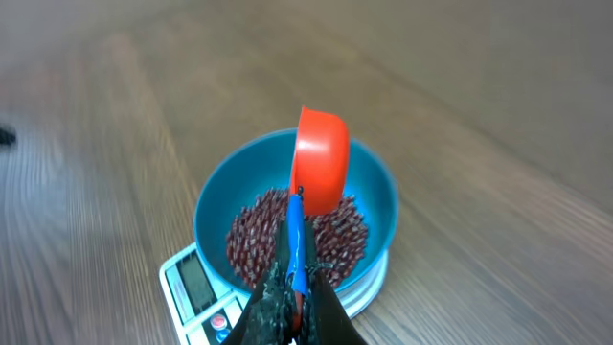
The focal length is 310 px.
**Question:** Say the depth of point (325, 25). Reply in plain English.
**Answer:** Point (325, 25) is at a depth of 66.2 cm.

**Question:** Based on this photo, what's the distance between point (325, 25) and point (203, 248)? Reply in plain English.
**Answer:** The distance of point (325, 25) from point (203, 248) is about 57.4 cm.

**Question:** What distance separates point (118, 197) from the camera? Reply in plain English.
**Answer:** From the lens, point (118, 197) is about 41.8 cm away.

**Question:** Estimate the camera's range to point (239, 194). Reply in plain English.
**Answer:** The range from the camera to point (239, 194) is 31.4 cm.

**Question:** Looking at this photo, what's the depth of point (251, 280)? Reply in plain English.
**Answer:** From where the picture was taken, point (251, 280) is about 26.1 cm away.

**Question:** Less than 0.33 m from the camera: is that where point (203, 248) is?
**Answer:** yes

